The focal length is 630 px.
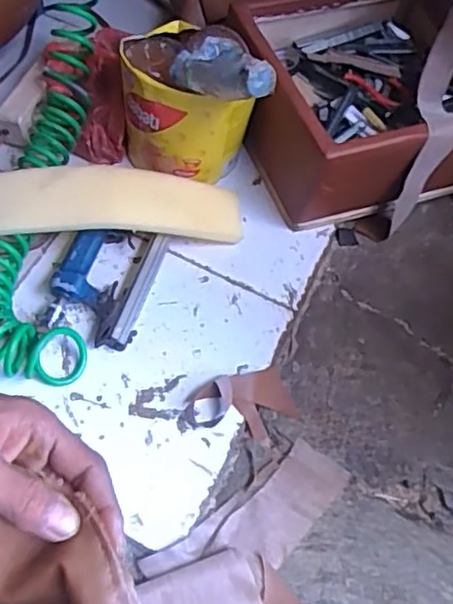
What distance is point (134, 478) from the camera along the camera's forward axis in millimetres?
628

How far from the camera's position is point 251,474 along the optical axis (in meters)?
0.66

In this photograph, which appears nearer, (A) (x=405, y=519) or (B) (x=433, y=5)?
(A) (x=405, y=519)

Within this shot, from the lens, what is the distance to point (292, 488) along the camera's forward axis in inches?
25.87

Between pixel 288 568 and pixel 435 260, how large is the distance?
40.1 centimetres

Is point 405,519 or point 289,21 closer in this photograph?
point 405,519

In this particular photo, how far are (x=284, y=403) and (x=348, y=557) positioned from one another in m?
0.15

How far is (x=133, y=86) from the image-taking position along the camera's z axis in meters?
0.70

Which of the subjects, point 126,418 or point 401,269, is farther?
point 401,269

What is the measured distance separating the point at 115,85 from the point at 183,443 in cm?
46.1

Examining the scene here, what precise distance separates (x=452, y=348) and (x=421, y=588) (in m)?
0.25

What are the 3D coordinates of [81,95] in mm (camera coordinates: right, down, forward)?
(-184, -262, 764)

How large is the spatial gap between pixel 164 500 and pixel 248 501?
0.08 meters

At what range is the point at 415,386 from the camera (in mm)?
723

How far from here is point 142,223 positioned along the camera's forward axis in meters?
0.69

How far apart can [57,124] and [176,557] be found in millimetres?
506

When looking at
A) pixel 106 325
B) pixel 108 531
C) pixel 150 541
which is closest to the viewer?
pixel 108 531

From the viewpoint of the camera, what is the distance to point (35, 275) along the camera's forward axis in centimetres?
71.2

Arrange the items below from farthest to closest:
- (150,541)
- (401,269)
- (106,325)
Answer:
(401,269) → (106,325) → (150,541)

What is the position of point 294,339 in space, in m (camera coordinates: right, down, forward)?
(0.073, 0.040, 0.740)

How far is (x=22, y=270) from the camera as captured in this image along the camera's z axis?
708 millimetres

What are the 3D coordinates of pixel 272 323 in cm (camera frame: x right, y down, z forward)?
(4.8, 2.2, 72.8)

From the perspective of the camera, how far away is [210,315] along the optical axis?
2.376 feet
